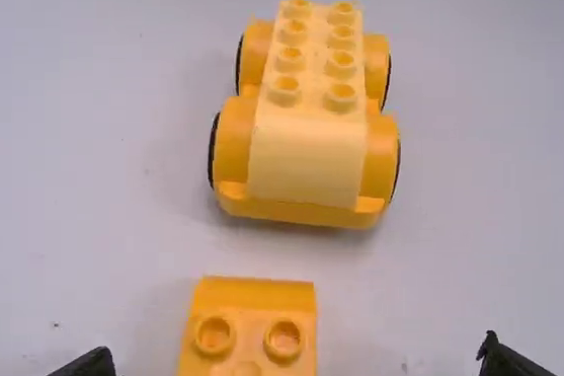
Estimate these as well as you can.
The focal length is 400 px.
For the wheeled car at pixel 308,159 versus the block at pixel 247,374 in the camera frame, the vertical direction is up.
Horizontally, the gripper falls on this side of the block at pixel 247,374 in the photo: right
